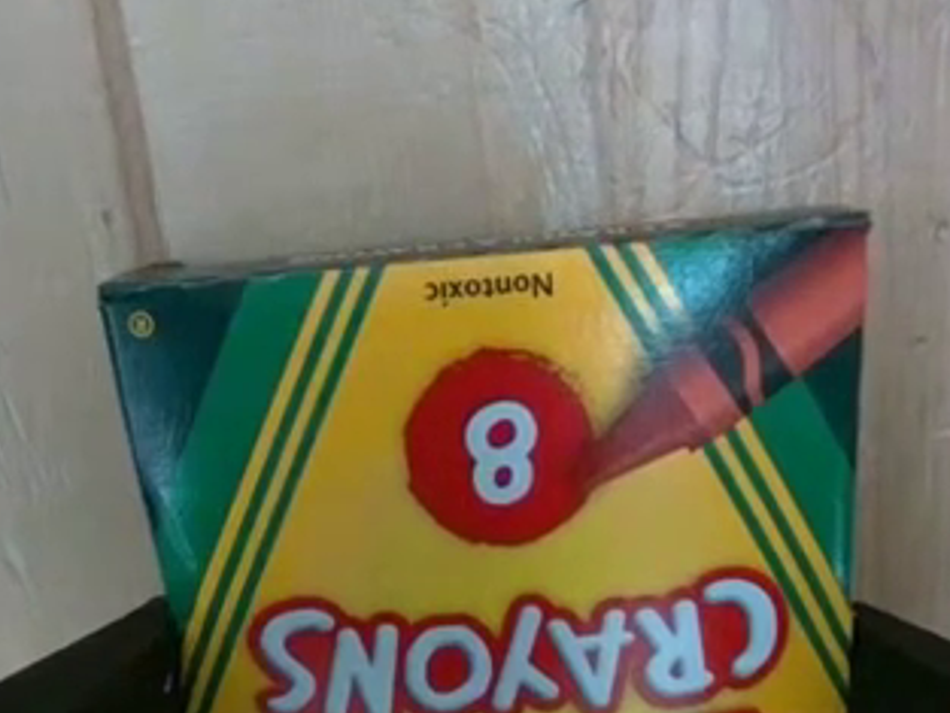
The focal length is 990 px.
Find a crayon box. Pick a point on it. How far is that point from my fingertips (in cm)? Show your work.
Where the fingertips would meet: pixel (512, 640), depth ≈ 10.9 cm
Crayon box: pixel (496, 450), depth ≈ 8.6 cm
Ahead = object depth - fingertip depth = 8.6 - 10.9 = -2.3 cm
Right of the fingertips ≈ -0.4 cm
Down from the fingertips ≈ -2.0 cm
Total distance = sqrt(ahead^2 + right^2 + down^2) = sqrt((-2.3)^2 + (-0.4)^2 + (-2.0)^2) = 3.1 cm
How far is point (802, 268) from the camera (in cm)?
8.3
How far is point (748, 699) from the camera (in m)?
0.09
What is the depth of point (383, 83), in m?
0.09
